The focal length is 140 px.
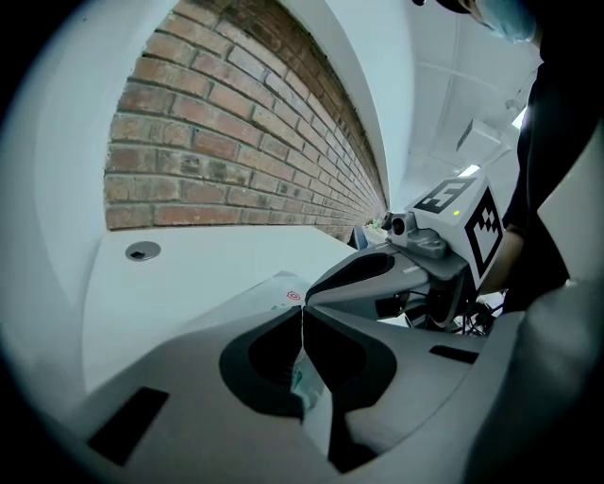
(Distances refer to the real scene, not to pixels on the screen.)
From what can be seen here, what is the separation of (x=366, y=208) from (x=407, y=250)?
77.86 inches

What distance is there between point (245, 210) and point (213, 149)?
0.206m

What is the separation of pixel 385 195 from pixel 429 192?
9.867 ft

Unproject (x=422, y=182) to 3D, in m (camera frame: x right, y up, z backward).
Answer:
(3.653, 1.740, -3.427)

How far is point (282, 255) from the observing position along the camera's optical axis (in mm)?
393

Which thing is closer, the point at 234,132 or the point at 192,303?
the point at 192,303

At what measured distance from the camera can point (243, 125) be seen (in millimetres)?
298

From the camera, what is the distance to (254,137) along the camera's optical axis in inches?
13.43

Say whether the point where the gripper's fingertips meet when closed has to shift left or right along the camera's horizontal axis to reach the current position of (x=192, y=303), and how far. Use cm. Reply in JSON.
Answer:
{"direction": "left", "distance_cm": 16.0}

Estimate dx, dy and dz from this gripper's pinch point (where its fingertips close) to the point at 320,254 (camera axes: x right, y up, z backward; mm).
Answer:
(53, 0, -387)

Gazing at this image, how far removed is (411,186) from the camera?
3595 mm

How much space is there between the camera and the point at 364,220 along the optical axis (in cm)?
212.3

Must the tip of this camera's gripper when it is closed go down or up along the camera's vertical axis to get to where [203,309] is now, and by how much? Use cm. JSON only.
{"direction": "down", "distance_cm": 4.1}

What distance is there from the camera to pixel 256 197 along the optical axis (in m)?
0.450

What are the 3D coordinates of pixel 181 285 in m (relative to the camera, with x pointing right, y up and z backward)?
(-0.184, -0.069, -0.171)

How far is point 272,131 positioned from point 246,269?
407 mm

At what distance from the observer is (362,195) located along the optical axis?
1449 millimetres

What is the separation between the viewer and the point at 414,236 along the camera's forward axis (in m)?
0.110

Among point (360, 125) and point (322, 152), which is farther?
point (360, 125)

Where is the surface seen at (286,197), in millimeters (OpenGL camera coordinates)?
(-68, 174, -564)

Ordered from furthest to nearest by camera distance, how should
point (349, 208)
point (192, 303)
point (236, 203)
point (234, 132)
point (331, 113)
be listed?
point (349, 208) > point (331, 113) > point (236, 203) > point (234, 132) > point (192, 303)

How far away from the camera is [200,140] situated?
243mm

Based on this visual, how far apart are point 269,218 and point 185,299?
0.425 m

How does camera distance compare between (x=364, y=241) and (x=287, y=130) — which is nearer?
(x=287, y=130)

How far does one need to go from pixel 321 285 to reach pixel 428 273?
0.092 m

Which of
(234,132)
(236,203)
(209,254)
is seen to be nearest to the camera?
(209,254)

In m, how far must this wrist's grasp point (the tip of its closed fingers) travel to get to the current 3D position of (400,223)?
0.116
